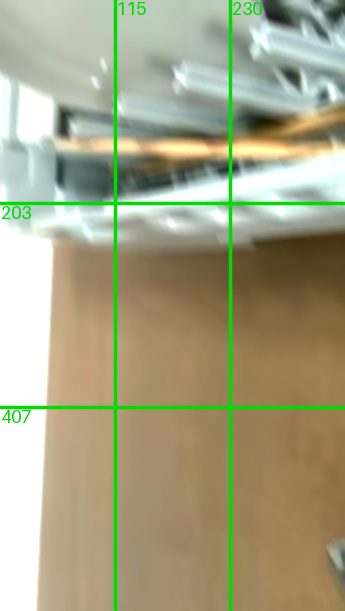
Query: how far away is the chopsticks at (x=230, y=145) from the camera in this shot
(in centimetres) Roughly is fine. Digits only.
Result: 32
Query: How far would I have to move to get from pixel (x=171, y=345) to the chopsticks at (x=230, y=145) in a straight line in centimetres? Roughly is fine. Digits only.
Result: 17
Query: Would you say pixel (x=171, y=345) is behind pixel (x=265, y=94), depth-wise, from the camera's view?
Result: Yes.
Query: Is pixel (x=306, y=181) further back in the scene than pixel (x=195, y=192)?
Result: No.
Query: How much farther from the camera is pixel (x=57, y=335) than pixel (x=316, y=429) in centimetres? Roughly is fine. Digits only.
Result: 27
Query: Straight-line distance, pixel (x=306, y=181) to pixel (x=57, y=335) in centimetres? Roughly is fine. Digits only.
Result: 44
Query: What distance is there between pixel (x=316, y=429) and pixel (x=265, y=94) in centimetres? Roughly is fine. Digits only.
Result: 17
